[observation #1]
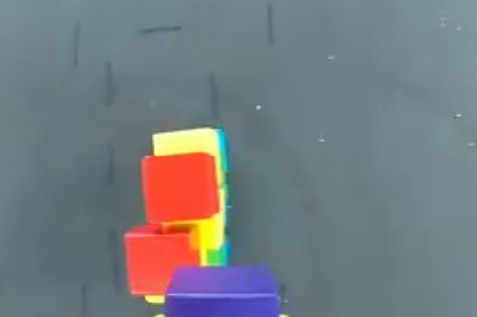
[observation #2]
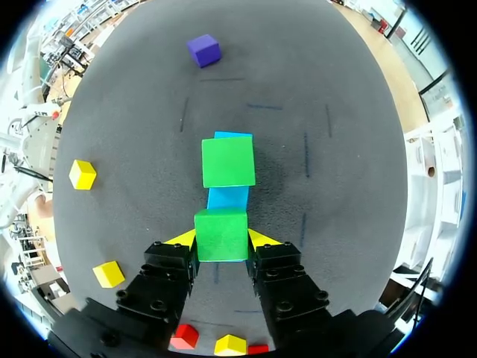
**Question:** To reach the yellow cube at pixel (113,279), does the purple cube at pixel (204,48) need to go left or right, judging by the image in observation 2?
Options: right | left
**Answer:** left

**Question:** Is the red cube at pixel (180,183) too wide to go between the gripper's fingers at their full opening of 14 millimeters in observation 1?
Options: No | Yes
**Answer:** Yes

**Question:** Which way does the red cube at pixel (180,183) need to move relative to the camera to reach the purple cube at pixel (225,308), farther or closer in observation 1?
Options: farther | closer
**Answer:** closer

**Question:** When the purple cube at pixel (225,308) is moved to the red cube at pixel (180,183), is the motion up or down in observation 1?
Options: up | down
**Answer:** up

